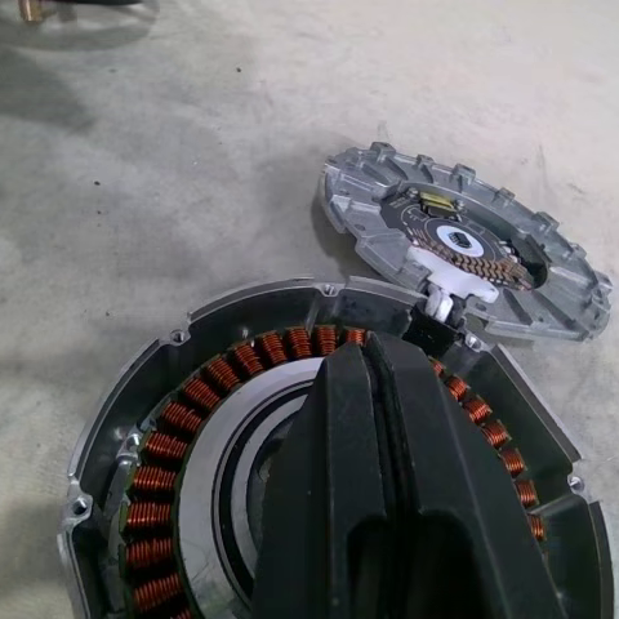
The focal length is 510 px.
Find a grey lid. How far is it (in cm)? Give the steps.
Location: (451, 237)
Edges: (325, 165), (600, 332)
Apparent span = √((600 − 325)² + (332 − 165)²) = 322 px
True span ≈ 9.0 cm
Depth = focal length × true span / apparent span = 510 × 9.0 / 322 = 14.3 cm
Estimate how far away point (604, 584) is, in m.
0.094
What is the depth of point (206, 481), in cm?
9.2
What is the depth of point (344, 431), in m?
0.067
